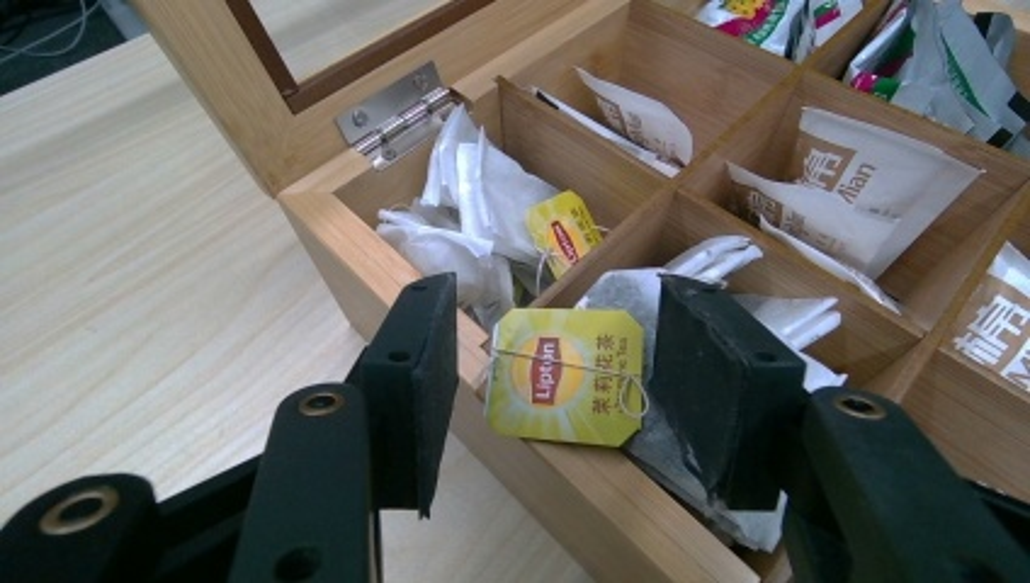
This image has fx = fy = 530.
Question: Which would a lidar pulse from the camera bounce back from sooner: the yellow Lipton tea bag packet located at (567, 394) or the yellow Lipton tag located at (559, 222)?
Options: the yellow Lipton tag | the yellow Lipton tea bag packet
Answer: the yellow Lipton tea bag packet

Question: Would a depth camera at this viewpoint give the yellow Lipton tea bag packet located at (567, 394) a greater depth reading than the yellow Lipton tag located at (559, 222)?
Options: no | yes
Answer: no

